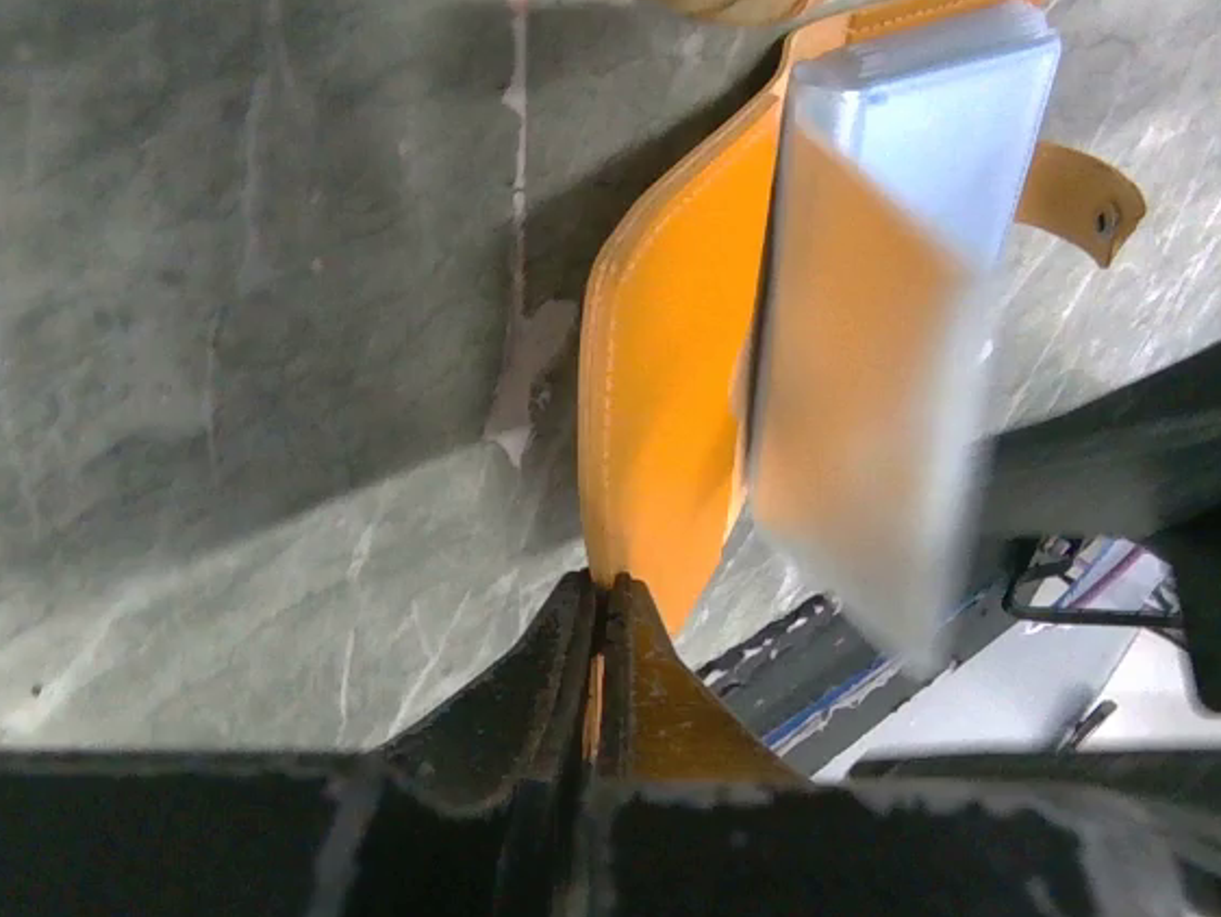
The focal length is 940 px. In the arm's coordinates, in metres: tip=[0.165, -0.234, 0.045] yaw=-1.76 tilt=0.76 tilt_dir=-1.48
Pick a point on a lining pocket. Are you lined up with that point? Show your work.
Lining pocket: at (902, 324)
Spot straight below the gripper: (475, 480)
Gap right in the image ≈ 0.049 m
Gap up in the image ≈ 0.035 m
Image right, in the arm's axes = (cos(yaw), sin(yaw)) = (cos(-1.76), sin(-1.76)) = (-0.188, -0.982)
Image up, in the arm's axes = (-sin(yaw), cos(yaw)) = (0.982, -0.188)
Move = gap right × image right + gap up × image up = 0.049 × (-0.188, -0.982) + 0.035 × (0.982, -0.188) = (0.025, -0.055) m
Goal = tip + move = (0.165, -0.234) + (0.025, -0.055) = (0.190, -0.289) m
Distance to move = √(0.025² + (-0.055)²) = 0.060 m
Lined up (within 0.02 m)? 0.060 ≥ 0.02, so no
